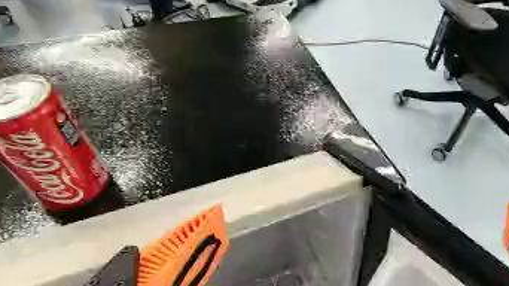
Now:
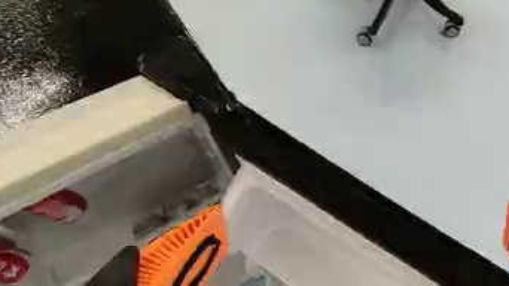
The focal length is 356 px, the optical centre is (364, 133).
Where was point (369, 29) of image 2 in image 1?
[444, 145]
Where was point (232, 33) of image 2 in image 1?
hidden
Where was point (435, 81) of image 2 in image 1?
hidden
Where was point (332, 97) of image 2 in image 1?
hidden
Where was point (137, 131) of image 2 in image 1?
[320, 195]
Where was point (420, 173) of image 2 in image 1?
out of view
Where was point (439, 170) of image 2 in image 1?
out of view
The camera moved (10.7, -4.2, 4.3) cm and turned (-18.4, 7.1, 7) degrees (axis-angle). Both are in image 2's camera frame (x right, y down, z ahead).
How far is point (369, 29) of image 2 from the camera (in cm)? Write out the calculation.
Same point in image 1: (444, 145)
Lens distortion: small
With the camera's turn undone = (444, 145) rotated by (18.4, -7.1, -7) degrees = (395, 21)
Shift in x = 395 - 369 = 26 px
Pixels from centre = 395 - 364 = 31 px
Depth = (focal length × move right - pixels from centre × move ahead) / shift = (356 × 10.7 - 31 × 4.3) / 26 = (3809.2 - 133.3) / 26 = 3675.9 / 26 = 141.4 cm
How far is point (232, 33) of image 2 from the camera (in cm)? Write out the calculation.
Same point in image 1: hidden, so can't triangulate
Estimated depth ≈ 140.3 cm
